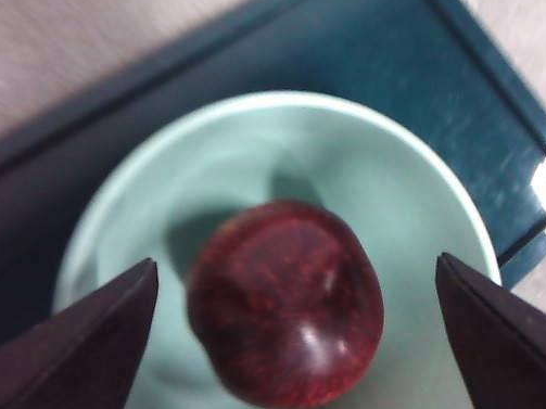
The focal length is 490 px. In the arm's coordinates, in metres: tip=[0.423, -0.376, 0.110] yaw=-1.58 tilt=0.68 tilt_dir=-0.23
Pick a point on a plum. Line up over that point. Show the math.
Plum: pixel (288, 301)
Spot straight below the gripper: (294, 273)
Offset right in the picture: about -0.002 m
Offset up in the picture: about -0.007 m
Picture right, in the arm's axes = (cos(yaw), sin(yaw)) = (cos(-1.58), sin(-1.58)) = (-0.009, -1.000)
Picture up, in the arm's axes = (-sin(yaw), cos(yaw)) = (1.000, -0.009)
Move = offset right * picture right + offset up * picture up = -0.002 * (-0.009, -1.000) + (-0.007) * (1.000, -0.009) = (-0.007, 0.002) m
New position = tip + move = (0.423, -0.376) + (-0.007, 0.002) = (0.416, -0.374) m
Distance to move = sqrt((-0.007)^2 + 0.002^2) = 0.007 m
Already lined up (within 0.02 m)? 0.007 < 0.02, so yes
